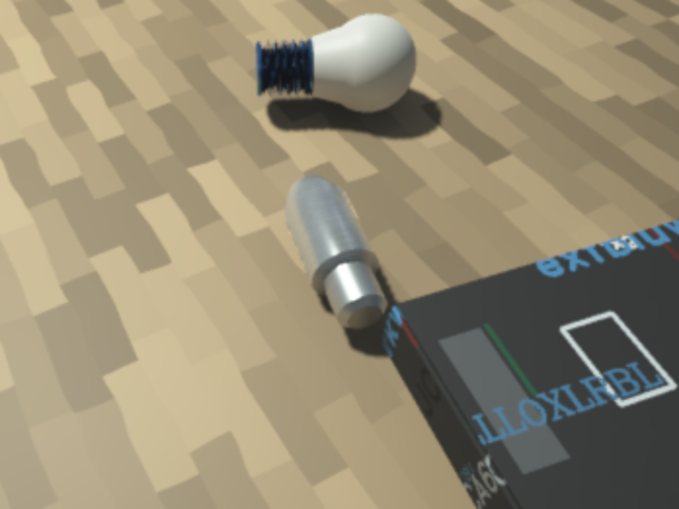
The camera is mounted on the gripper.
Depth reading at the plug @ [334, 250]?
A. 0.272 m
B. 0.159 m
B. 0.159 m
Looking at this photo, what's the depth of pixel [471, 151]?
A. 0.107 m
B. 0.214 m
B. 0.214 m
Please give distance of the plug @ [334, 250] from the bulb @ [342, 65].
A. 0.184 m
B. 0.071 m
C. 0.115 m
B. 0.071 m
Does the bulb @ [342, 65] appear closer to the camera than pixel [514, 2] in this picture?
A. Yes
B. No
A. Yes
